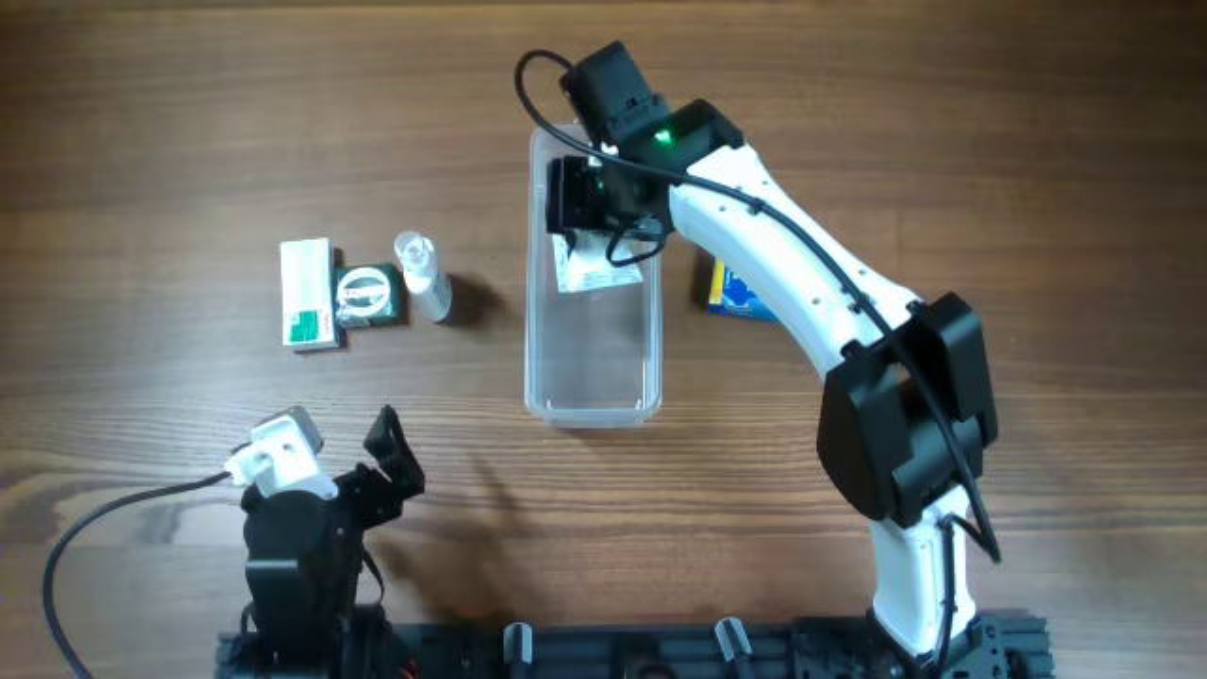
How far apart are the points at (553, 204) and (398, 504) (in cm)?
29.3
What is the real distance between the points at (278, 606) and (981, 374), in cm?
48.2
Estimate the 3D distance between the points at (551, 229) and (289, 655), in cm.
40.4
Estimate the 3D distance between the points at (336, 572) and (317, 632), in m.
0.043
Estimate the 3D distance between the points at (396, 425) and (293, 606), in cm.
21.6
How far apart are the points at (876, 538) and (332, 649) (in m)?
0.390
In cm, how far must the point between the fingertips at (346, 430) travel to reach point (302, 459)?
4.8
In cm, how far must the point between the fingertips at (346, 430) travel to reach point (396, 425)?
5.5
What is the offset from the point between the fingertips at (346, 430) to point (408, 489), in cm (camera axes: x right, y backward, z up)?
7.0, 5.4, -4.5
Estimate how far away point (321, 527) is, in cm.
59.1
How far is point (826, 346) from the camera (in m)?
0.495
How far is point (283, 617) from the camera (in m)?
0.602
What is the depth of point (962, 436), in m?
0.515
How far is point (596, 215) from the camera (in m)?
0.762
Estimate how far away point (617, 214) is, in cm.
73.0
